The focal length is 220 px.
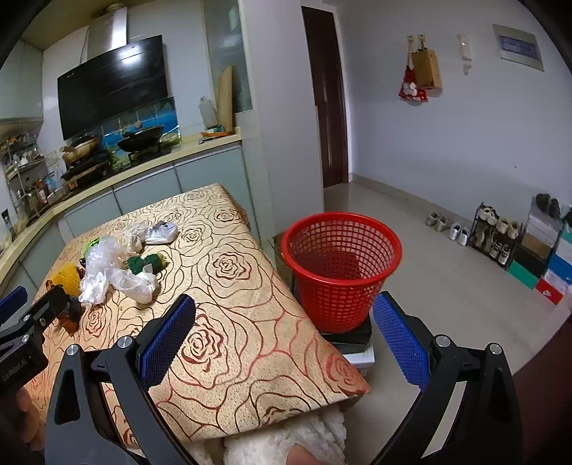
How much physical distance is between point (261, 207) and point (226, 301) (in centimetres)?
97.3

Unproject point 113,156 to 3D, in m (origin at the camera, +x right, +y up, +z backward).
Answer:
(-1.247, 0.576, -1.173)

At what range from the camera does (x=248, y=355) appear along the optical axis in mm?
204

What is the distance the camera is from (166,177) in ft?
3.27

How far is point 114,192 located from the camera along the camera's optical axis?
871 millimetres

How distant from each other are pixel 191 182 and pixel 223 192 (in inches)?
22.42

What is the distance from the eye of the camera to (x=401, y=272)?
3.742 feet

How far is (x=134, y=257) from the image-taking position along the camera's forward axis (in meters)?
0.32

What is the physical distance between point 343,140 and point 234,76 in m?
1.56

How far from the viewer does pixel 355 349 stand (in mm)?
441

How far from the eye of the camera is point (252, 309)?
259mm

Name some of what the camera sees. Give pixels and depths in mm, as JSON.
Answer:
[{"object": "red basket", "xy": [340, 265], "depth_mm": 485}]

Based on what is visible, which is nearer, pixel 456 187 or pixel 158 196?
pixel 158 196

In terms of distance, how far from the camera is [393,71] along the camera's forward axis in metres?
1.34

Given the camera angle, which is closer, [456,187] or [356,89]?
[456,187]

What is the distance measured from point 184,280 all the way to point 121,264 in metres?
0.16

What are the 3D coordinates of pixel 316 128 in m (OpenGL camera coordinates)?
(0.160, 0.528, -1.002)

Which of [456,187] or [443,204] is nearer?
[456,187]
